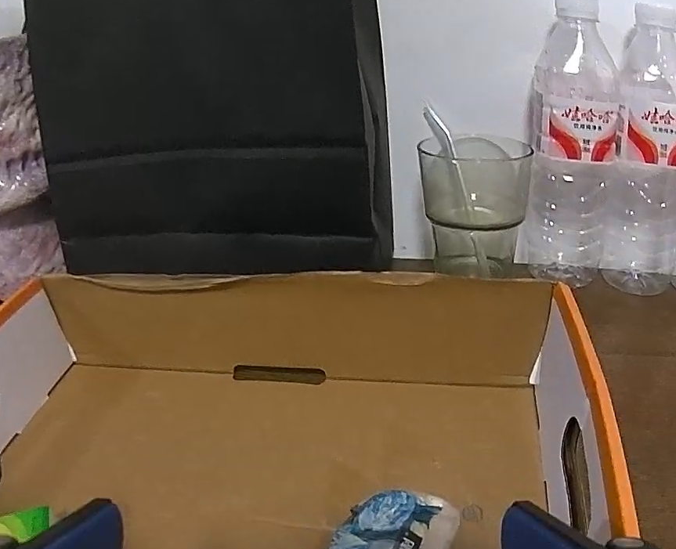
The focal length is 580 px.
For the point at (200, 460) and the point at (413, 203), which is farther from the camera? The point at (413, 203)
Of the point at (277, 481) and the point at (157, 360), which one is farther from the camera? The point at (157, 360)
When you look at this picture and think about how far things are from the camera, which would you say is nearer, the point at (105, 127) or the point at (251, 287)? The point at (251, 287)
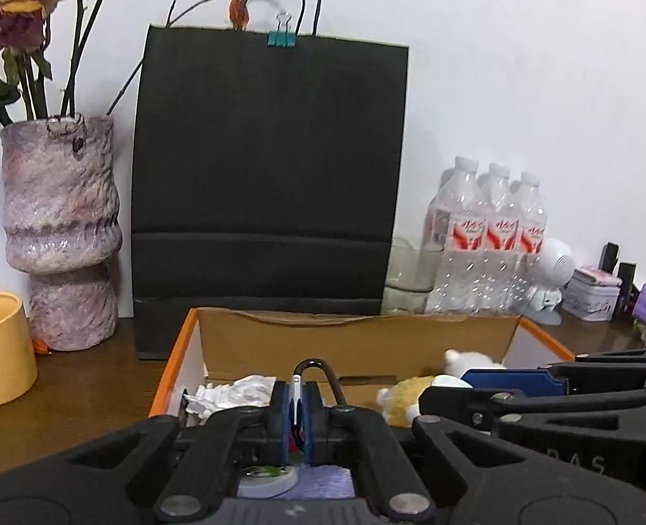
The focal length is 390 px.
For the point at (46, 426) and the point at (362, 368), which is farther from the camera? The point at (362, 368)
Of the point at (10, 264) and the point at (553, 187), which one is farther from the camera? The point at (553, 187)
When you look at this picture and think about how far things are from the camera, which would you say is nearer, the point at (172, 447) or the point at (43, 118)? The point at (172, 447)
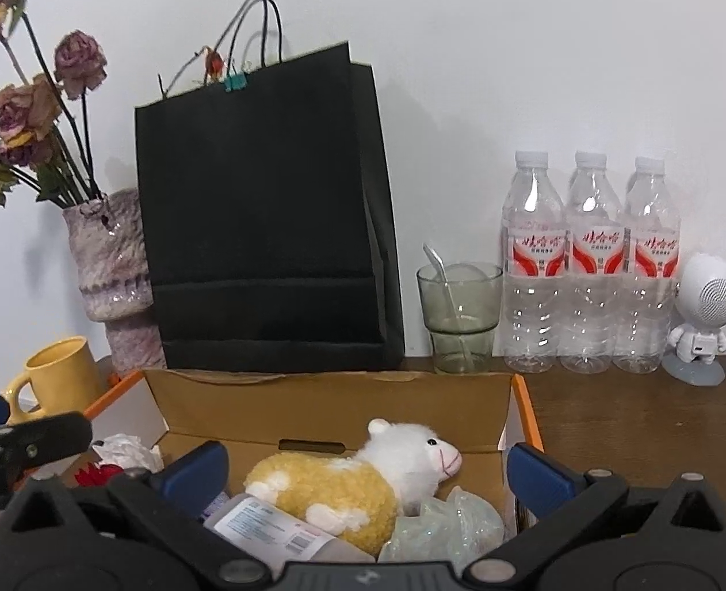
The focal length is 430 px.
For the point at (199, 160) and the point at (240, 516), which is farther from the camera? The point at (199, 160)
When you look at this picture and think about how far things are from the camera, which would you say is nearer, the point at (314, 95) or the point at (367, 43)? The point at (314, 95)
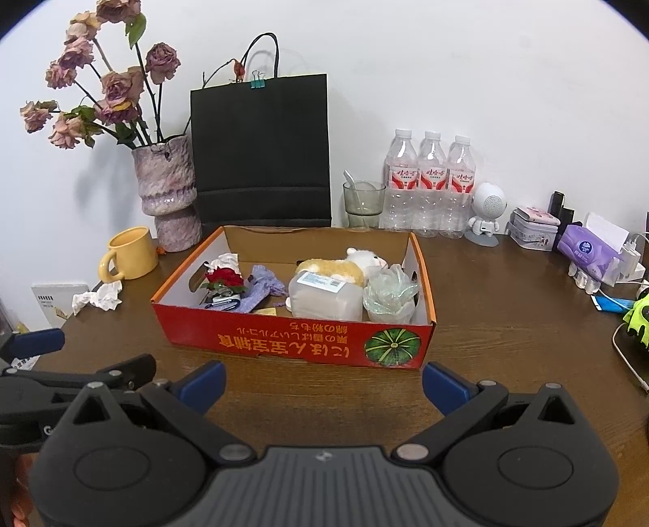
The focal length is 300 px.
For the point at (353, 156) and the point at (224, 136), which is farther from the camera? The point at (353, 156)
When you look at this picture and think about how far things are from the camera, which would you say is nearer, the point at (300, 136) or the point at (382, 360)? The point at (382, 360)
